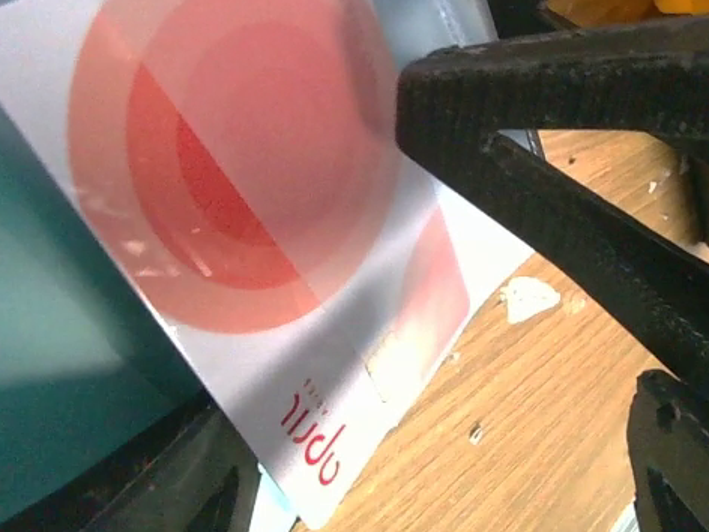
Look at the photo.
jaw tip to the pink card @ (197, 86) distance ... 0.061 m
